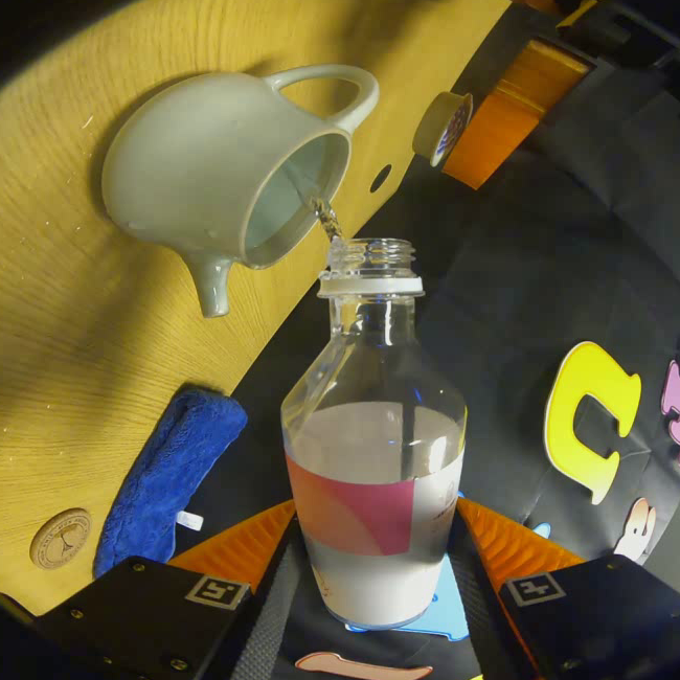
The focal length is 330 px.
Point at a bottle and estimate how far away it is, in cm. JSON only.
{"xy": [374, 407], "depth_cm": 8.2}
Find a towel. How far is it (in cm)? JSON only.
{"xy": [201, 423], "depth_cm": 30.1}
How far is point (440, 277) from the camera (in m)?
0.546
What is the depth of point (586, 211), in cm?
49.5
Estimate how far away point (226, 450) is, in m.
0.420
